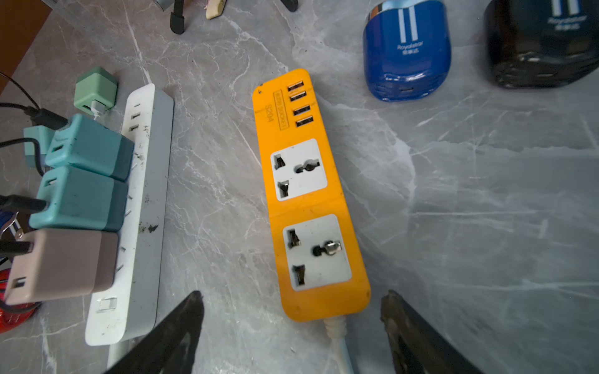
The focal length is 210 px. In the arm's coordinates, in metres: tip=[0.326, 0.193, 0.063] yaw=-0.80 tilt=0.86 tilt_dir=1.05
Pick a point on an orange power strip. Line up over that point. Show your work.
Orange power strip: at (323, 279)
Where the gripper would land: (305, 296)
Offset right in the image ≈ 0.010 m
Offset up in the image ≈ 0.008 m
Image right, in the arm's axes = (cos(yaw), sin(yaw)) = (cos(-0.80), sin(-0.80)) = (0.697, -0.717)
Image up, in the arm's axes = (-sin(yaw), cos(yaw)) = (0.717, 0.697)
Move = offset right · image right + offset up · image up = 0.010 · (0.697, -0.717) + 0.008 · (0.717, 0.697) = (0.013, -0.002) m
Target = tip + move = (0.326, 0.193) + (0.013, -0.002) = (0.339, 0.191) m
Distance to move = √(0.013² + (-0.002)²) = 0.013 m
Lined up before moving (within 0.02 m)? 0.013 < 0.02, so yes
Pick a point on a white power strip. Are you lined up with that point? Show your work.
White power strip: at (121, 317)
Where the gripper would land: (305, 296)
Offset right in the image ≈ -0.139 m
Offset up in the image ≈ -0.020 m
Image right, in the arm's axes = (cos(yaw), sin(yaw)) = (cos(-0.80), sin(-0.80)) = (0.697, -0.717)
Image up, in the arm's axes = (-sin(yaw), cos(yaw)) = (0.717, 0.697)
Move = offset right · image right + offset up · image up = -0.139 · (0.697, -0.717) + (-0.020) · (0.717, 0.697) = (-0.111, 0.086) m
Target = tip + move = (0.326, 0.193) + (-0.111, 0.086) = (0.215, 0.279) m
Distance to move = √((-0.111)² + 0.086²) = 0.140 m
Lined up (within 0.02 m)? 0.140 ≥ 0.02, so no
